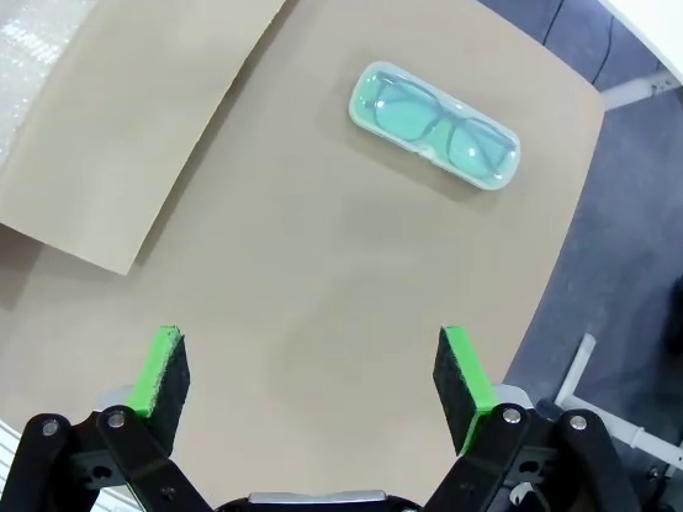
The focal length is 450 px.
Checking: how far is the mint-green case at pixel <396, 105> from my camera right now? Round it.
37cm
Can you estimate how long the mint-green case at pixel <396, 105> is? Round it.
16cm
